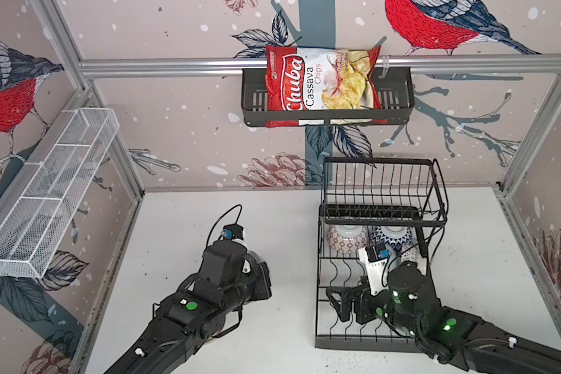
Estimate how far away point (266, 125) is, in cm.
91.5
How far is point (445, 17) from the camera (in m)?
0.896
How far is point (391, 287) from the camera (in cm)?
62.1
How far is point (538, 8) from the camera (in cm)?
87.1
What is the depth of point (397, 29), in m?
0.912
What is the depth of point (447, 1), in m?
0.868
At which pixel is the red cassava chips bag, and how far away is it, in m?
(297, 79), 0.883 m
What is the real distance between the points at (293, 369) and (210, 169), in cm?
66.8
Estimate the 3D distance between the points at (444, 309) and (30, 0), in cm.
101.8
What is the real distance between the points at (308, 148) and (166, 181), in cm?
47.4
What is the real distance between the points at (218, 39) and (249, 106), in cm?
16.8
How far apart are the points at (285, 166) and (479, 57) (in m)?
0.604
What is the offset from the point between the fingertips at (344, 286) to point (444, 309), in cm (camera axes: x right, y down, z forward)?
15.1, 1.2, -16.5
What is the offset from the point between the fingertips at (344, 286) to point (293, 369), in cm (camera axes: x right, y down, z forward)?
-10.8, 19.5, 5.3
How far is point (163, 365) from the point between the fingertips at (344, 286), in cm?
41.6
